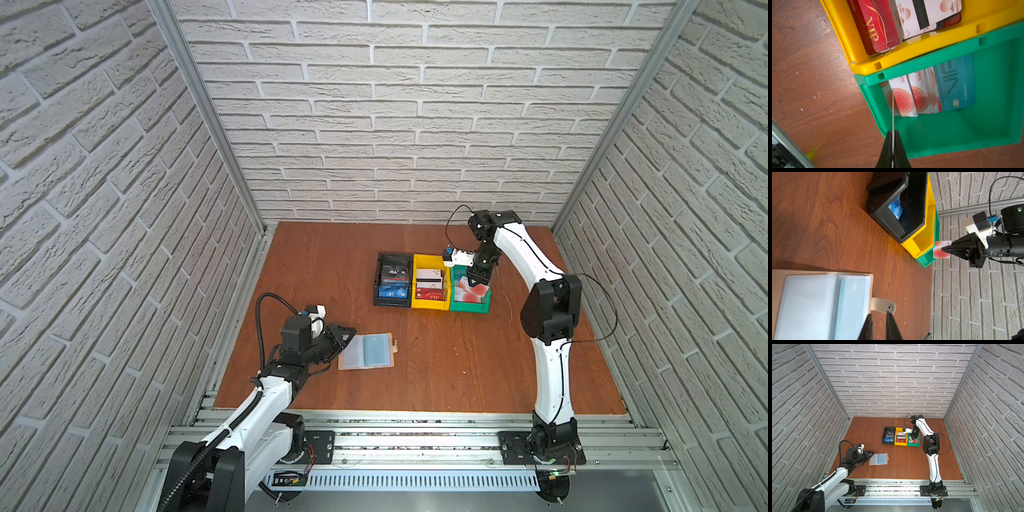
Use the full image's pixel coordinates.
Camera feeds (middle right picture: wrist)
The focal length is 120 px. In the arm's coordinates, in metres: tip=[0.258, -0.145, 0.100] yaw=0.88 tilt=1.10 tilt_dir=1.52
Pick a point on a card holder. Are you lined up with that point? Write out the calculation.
Card holder: pixel (772, 296)
Where the gripper would land if it went straight down: (818, 298)
Offset right in the image ≈ -0.043 m
Offset up in the image ≈ 0.011 m
Image right, in the arm's axes = (cos(yaw), sin(yaw)) = (cos(0.88), sin(0.88)) = (0.637, 0.771)
Image up, in the arm's axes = (-sin(yaw), cos(yaw)) = (-0.771, 0.637)
Move = offset right × image right + offset up × image up = -0.043 × (0.637, 0.771) + 0.011 × (-0.771, 0.637) = (-0.036, -0.026) m
Target = tip + move = (0.258, -0.145) + (-0.036, -0.026) = (0.222, -0.171) m
Distance to move = √((-0.036)² + (-0.026)²) = 0.044 m
Lined up (within 0.02 m)? 0.044 ≥ 0.02, so no
